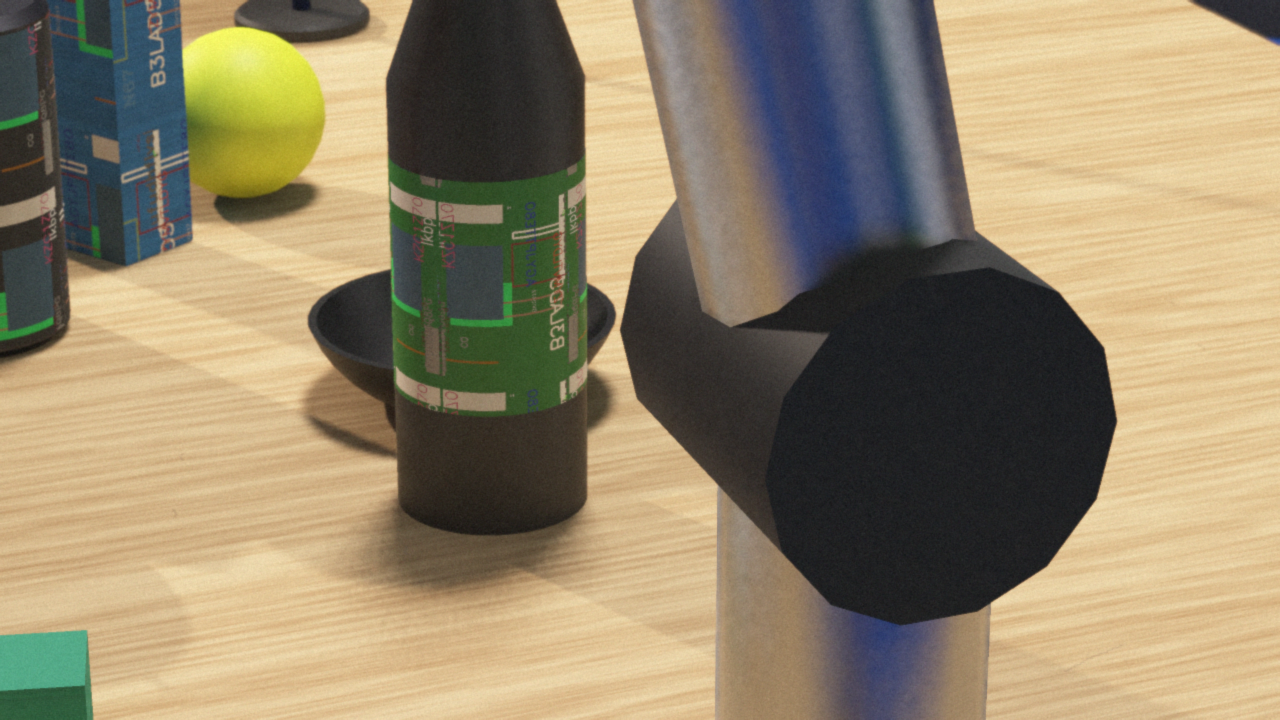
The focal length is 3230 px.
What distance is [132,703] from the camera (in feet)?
2.931

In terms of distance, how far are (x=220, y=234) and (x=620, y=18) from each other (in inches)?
13.10

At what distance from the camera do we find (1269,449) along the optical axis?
1055 mm

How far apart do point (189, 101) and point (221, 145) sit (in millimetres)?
21

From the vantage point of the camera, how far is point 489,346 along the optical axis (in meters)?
0.970

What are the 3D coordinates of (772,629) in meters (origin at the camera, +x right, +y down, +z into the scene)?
(0.029, 0.060, 0.713)

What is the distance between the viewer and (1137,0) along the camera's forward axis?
5.071ft

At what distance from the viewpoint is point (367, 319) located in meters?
1.116

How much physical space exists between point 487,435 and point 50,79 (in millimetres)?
237

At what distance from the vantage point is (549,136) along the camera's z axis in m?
0.952

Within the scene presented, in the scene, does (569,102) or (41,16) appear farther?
(41,16)

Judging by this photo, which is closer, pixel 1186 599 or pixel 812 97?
pixel 812 97

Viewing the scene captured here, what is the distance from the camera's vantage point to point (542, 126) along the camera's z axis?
3.115ft

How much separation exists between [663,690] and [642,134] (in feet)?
1.616

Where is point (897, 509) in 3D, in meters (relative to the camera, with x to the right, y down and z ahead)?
(0.054, 0.031, 0.679)

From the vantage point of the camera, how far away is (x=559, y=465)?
0.995 m

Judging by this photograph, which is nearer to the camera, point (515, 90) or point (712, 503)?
point (515, 90)
